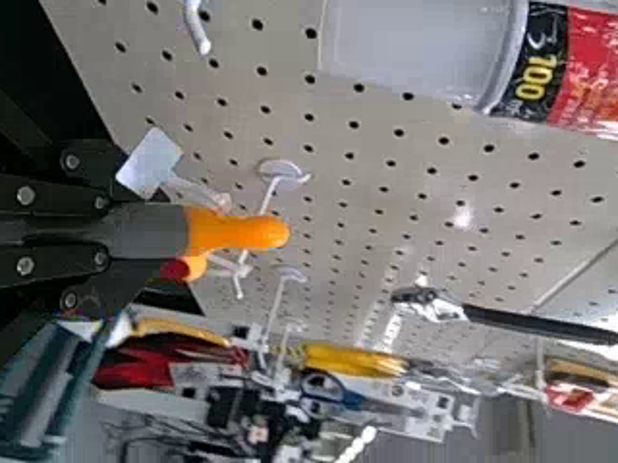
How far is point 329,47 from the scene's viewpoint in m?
0.125

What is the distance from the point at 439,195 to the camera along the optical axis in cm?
30.3

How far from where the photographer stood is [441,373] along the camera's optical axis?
0.401m

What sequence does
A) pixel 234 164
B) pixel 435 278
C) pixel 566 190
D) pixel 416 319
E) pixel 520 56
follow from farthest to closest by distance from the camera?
pixel 416 319, pixel 435 278, pixel 234 164, pixel 566 190, pixel 520 56

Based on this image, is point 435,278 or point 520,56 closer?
point 520,56

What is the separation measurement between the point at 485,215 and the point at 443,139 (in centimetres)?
8.3

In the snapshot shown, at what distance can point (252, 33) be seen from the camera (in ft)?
0.745

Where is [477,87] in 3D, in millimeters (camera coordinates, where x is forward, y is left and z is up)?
(116, -48, 41)

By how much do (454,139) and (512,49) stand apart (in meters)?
0.154

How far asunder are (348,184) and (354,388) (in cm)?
35.0

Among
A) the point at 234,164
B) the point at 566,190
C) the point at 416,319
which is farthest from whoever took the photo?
the point at 416,319

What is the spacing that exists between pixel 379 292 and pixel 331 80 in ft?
0.904

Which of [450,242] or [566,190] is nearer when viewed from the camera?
[566,190]

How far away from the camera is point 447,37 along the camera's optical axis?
0.113 m

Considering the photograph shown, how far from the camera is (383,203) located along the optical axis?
0.324 metres

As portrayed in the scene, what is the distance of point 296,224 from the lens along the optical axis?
37.7 centimetres

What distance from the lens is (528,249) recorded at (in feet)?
1.097

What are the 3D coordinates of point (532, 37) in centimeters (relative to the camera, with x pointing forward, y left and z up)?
(10.6, -5.9, 5.2)

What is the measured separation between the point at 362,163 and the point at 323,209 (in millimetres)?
68

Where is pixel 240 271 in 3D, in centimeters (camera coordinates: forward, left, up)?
(27.7, 4.4, -2.6)

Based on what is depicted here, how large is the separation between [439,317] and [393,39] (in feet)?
0.629

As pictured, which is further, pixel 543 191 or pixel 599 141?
pixel 543 191

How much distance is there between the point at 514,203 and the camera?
0.956 ft
